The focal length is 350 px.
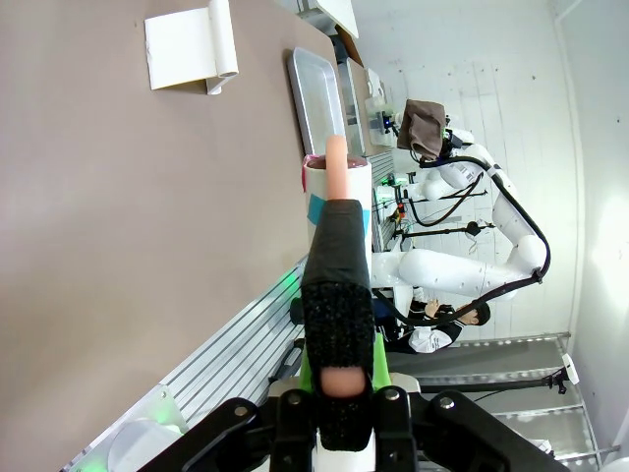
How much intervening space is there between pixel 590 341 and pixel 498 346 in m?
1.172

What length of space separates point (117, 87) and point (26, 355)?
0.969 ft

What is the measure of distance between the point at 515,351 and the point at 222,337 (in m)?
3.938

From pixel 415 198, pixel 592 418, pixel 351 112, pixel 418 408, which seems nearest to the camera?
pixel 418 408

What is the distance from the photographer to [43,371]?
236 mm

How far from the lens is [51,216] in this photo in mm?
259

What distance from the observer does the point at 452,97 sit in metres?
3.256

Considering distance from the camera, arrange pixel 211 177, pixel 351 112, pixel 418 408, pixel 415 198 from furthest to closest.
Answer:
pixel 415 198 → pixel 351 112 → pixel 211 177 → pixel 418 408

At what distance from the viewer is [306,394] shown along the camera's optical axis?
0.105 m

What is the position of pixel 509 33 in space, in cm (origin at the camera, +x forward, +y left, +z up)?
(282.3, -194.8, 230.0)

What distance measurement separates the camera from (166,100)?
400mm

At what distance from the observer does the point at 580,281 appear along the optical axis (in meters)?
3.208

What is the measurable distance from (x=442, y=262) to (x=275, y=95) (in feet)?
2.062

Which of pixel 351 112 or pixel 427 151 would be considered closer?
pixel 427 151

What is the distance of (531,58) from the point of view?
283.4cm

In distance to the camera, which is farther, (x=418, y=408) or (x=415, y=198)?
(x=415, y=198)

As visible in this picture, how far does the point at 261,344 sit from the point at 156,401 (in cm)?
35.6

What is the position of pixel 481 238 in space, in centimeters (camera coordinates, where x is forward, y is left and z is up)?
(365.9, -175.7, 18.8)

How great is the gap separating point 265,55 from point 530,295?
3.947 meters

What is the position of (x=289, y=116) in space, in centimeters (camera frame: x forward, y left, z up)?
(73.1, 7.1, 30.2)

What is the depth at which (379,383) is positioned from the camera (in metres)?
0.114

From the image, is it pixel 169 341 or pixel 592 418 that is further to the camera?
pixel 592 418

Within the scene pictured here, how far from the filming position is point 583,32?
7.221 ft
